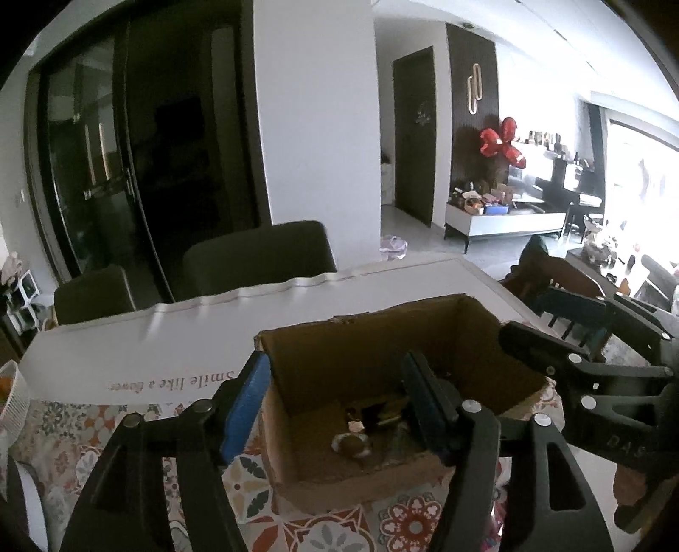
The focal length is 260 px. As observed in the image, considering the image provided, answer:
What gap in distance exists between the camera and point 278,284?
58.1 centimetres

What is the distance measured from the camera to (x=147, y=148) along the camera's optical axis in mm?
958

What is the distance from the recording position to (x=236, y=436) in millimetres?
73

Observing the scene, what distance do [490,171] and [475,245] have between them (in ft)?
2.655

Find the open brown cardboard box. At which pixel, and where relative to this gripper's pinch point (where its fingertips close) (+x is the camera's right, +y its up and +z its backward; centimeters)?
(382, 340), offset (4.8, -1.9, -13.6)

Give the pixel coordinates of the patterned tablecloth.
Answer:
(64, 433)

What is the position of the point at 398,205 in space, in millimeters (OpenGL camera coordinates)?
(847, 1138, -3386)

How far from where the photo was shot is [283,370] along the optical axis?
0.840 feet

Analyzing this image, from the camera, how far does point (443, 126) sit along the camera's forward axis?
2.029 m

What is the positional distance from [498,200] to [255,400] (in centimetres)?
272.2

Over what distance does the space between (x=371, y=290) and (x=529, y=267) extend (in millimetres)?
472

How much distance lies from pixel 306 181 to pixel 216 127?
0.594 meters

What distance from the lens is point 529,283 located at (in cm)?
59.8

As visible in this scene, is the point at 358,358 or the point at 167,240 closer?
the point at 358,358

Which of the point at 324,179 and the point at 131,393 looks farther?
the point at 324,179

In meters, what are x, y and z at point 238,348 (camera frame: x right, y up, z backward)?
(-0.169, -0.103, -0.420)

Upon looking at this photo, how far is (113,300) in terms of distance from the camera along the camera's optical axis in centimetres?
50.8

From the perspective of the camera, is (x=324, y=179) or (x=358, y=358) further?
(x=324, y=179)

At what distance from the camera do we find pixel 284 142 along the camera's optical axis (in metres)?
1.062
